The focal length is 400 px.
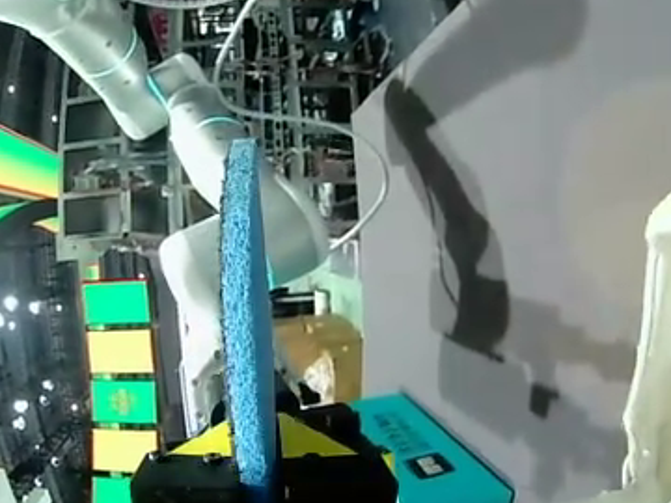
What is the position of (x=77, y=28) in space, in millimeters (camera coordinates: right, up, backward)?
(-270, 253, -313)

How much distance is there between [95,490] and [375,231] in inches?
296.89

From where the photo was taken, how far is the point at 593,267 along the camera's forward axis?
0.999ft

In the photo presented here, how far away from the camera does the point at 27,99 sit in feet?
15.450

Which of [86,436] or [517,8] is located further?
[86,436]

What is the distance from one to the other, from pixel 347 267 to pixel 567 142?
3374 millimetres

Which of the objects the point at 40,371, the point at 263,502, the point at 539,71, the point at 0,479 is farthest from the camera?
the point at 40,371

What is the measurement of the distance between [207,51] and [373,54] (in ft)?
3.816

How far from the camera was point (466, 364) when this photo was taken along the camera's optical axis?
0.520 m

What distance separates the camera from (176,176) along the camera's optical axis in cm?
215.4

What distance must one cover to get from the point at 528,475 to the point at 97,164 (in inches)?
95.36

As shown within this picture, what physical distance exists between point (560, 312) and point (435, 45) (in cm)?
41.9

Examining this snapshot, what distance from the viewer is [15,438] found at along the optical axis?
164.76 inches

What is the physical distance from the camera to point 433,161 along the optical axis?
59.5cm

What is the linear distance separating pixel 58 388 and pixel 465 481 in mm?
7605

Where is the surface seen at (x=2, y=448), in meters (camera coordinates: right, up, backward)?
(-4.956, -2.989, -3.821)

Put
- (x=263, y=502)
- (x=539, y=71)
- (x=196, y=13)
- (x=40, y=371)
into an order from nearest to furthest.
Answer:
(x=263, y=502) → (x=539, y=71) → (x=196, y=13) → (x=40, y=371)

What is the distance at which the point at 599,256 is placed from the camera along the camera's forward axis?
0.977 feet

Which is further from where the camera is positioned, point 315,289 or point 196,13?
point 315,289

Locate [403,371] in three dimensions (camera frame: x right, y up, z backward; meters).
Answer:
(0.136, -0.229, -0.734)

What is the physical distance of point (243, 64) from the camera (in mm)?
2308

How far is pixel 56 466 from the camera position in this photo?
4.825 meters

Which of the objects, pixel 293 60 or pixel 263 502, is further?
pixel 293 60
